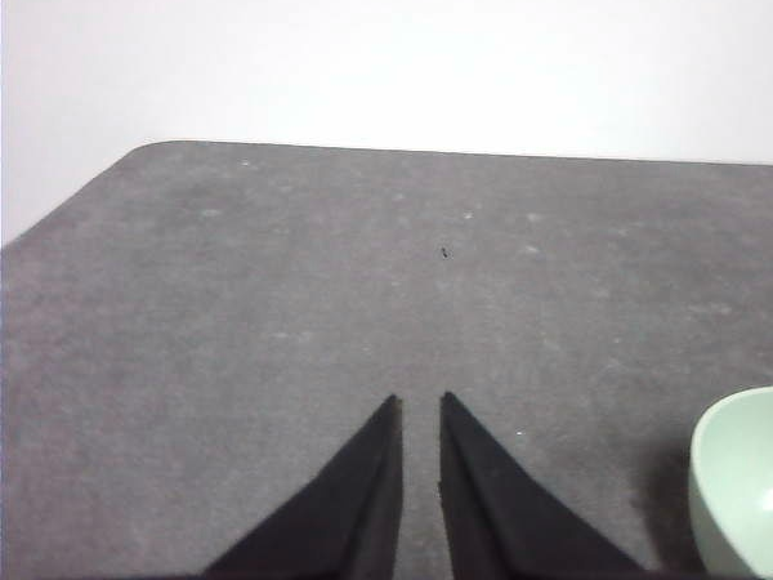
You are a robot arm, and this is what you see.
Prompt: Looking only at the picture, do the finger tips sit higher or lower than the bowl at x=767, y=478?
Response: higher

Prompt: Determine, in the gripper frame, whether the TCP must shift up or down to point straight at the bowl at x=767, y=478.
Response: down

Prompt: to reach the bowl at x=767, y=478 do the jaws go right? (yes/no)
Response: yes

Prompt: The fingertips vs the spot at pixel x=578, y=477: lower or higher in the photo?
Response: higher

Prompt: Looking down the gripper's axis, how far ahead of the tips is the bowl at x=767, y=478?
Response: 112 mm

